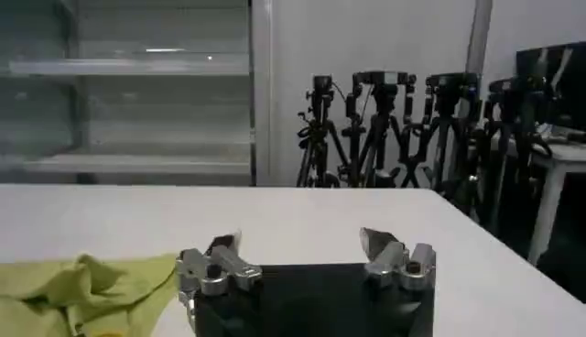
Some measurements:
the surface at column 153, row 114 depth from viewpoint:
5 ft.
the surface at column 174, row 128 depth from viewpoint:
5 ft.
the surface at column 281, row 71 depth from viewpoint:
5 ft.
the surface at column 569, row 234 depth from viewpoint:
4 ft.
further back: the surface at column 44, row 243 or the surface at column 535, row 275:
The surface at column 44, row 243.
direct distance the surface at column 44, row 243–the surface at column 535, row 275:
2 ft.
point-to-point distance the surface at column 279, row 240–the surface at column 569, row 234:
5 ft.
